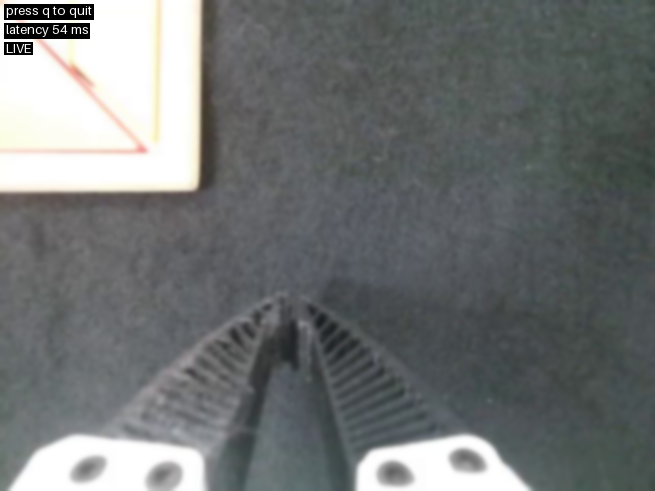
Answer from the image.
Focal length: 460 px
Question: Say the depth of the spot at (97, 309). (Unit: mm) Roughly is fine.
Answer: 140

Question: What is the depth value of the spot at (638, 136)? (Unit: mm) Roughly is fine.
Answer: 137

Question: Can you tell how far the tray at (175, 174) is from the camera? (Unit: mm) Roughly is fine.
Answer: 138

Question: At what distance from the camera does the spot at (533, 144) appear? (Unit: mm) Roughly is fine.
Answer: 138

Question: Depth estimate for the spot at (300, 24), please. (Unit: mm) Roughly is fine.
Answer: 144

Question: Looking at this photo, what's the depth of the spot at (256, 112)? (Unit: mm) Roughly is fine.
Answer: 143

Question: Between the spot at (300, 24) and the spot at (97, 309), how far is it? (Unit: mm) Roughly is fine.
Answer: 107

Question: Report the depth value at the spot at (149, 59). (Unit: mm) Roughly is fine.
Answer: 138

